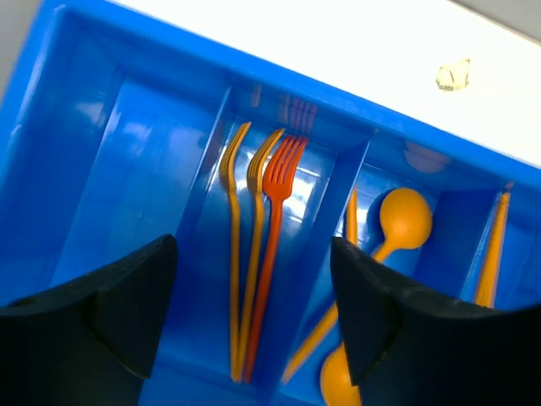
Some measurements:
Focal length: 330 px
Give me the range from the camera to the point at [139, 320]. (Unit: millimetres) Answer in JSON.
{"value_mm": 111}
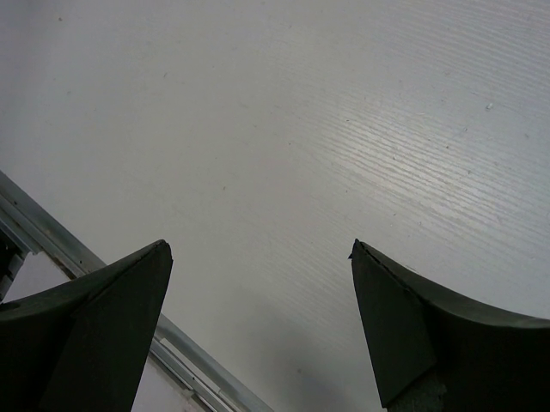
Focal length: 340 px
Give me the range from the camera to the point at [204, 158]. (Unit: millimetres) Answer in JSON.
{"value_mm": 319}
